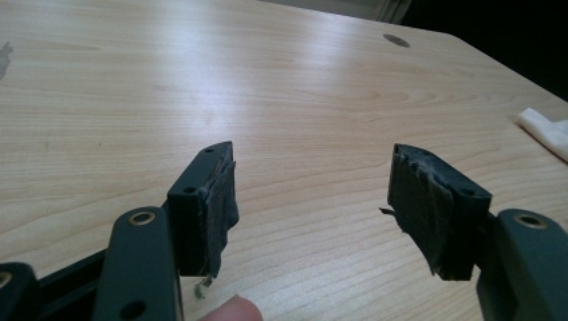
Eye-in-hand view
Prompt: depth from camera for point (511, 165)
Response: About 270 millimeters

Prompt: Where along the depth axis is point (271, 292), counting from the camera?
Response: About 124 millimeters

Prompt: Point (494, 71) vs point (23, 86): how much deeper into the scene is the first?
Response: About 345 millimeters

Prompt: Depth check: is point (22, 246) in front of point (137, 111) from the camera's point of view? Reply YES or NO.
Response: YES

